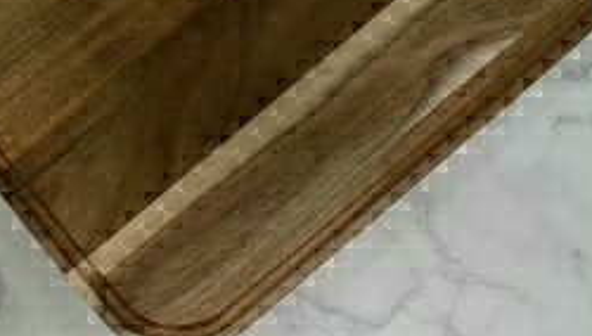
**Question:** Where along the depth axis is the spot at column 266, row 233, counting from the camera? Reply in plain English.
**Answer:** From the look of it, the spot at column 266, row 233 is 16.3 inches from the camera.

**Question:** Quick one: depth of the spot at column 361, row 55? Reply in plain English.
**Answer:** The depth at the spot at column 361, row 55 is 16.5 inches.

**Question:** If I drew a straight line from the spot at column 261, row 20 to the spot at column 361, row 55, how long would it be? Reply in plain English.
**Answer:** The estimated distance from the spot at column 361, row 55 to the spot at column 261, row 20 is 2.4 inches.

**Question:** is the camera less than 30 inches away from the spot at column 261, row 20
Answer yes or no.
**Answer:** Yes.

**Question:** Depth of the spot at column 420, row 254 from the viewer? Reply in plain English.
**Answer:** The depth at the spot at column 420, row 254 is 16.9 inches.

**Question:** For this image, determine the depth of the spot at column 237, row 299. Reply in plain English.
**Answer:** The estimated depth of the spot at column 237, row 299 from the camera is 16.3 inches.

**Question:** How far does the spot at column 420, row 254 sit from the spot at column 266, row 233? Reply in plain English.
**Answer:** The 3D distance between the spot at column 266, row 233 and the spot at column 420, row 254 comes to 3.6 inches.

